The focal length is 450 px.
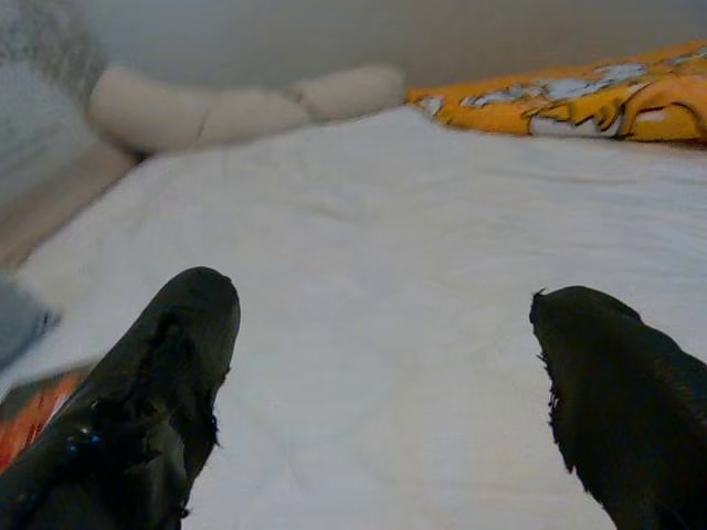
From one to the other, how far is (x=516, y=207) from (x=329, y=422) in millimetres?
371

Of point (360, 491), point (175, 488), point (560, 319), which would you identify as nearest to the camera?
point (175, 488)

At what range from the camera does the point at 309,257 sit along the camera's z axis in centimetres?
52.2

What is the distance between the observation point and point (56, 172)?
0.827 m

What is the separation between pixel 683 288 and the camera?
1.211 ft

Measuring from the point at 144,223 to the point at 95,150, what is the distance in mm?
357

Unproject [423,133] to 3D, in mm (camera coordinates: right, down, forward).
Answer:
(149, -257, 900)

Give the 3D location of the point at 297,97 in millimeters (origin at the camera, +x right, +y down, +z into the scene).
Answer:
(-130, -411, 1130)

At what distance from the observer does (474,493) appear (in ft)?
0.822

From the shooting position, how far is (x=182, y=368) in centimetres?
7.1

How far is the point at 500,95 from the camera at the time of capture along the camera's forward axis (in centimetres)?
101.3

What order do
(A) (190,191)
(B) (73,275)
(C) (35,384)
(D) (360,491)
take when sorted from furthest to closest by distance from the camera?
(A) (190,191), (B) (73,275), (C) (35,384), (D) (360,491)

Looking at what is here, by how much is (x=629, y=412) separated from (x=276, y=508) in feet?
0.792

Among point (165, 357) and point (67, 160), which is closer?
point (165, 357)

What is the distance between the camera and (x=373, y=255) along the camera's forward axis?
0.501 m

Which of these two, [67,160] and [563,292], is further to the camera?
[67,160]

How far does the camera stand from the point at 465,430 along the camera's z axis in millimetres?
286

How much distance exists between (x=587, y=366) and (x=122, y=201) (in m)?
0.897

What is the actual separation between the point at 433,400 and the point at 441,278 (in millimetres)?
154

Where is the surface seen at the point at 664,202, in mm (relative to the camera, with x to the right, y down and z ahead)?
(355, -65, 500)

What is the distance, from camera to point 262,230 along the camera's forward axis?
0.609m

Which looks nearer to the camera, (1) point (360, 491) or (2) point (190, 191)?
(1) point (360, 491)

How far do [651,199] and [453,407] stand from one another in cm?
38.5
